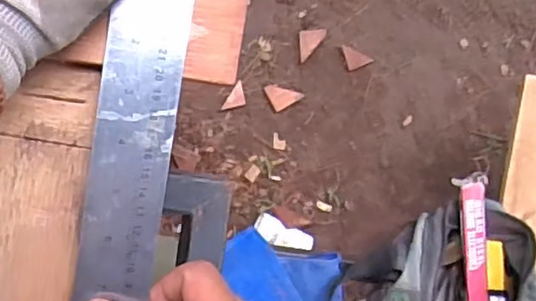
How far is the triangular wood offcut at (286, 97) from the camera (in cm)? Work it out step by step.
Edges: (265, 95), (304, 95)
True size ≈ 9.0 cm
Apparent size = 304 − 265 = 39 px
Focal length ≈ 640 px
Depth = focal length × true size / apparent size = 640 × 9.0 / 39 = 147.7 cm
